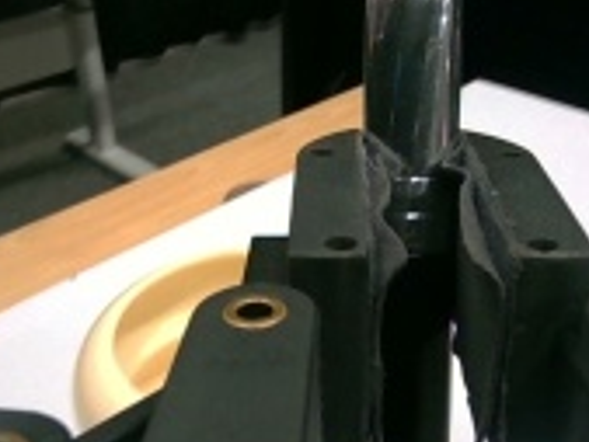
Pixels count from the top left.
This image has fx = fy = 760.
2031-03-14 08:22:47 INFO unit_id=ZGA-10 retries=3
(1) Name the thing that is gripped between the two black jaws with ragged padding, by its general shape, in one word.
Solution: cylinder
(2) is the spot at <120, 46> more distant from the lens than the spot at <88, 353>
(Y/N)
Solution: Y.
(3) What's the distance from my viewpoint to the point near <144, 325>? I need it in mm. Leave out the unit.
Solution: 261
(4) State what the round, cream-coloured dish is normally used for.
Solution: holding food
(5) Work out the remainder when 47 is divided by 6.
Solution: 5
(6) Looking at this photo, is the spot at <416, 294> or the spot at <109, 280> farther from where the picture was taken?
Solution: spot at <109, 280>
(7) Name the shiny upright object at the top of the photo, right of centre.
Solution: a dark metallic cylinder
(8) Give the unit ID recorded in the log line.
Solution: ZGA-10
